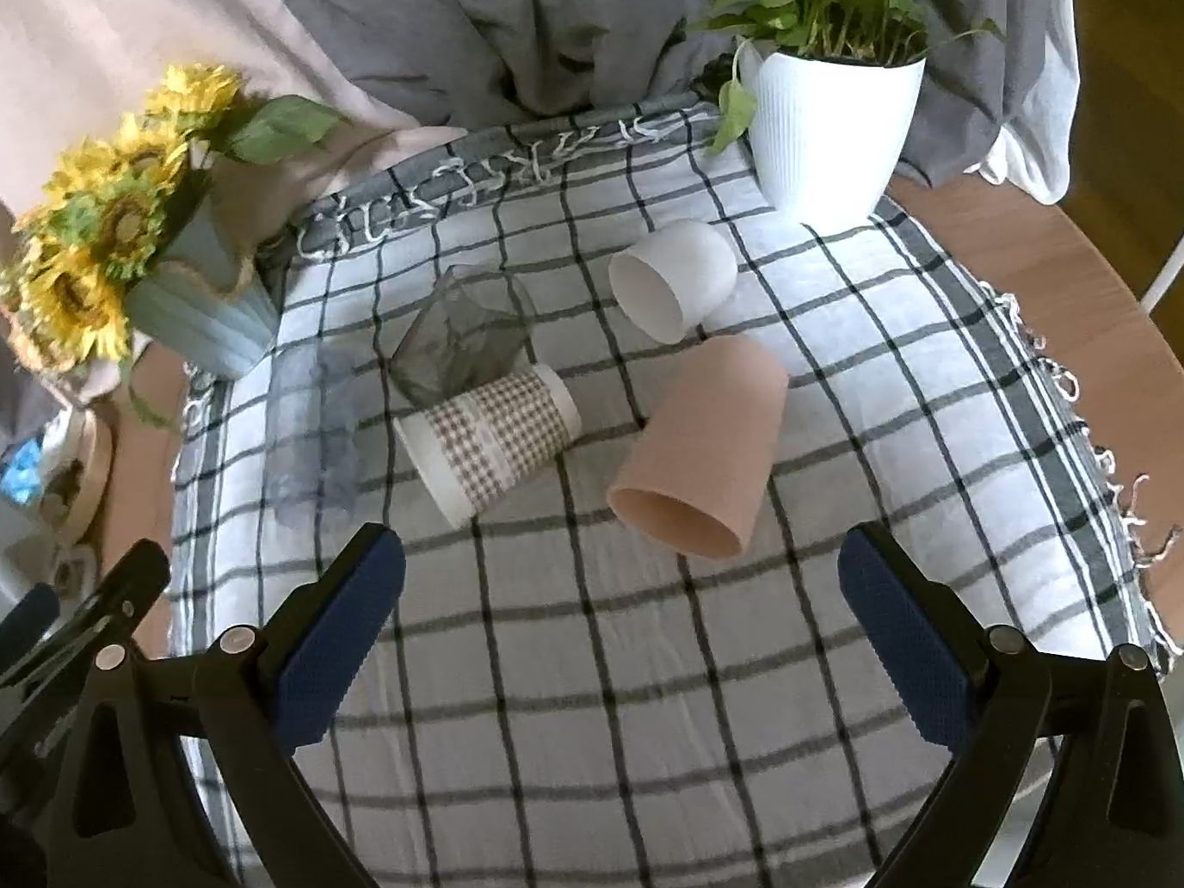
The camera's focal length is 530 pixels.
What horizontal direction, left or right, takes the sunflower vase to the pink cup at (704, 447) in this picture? right
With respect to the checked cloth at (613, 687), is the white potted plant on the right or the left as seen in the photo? right
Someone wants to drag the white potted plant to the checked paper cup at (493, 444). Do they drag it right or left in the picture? left
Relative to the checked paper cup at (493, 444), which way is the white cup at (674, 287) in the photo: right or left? right
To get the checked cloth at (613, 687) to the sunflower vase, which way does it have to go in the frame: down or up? up
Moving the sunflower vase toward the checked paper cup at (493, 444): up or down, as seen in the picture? down
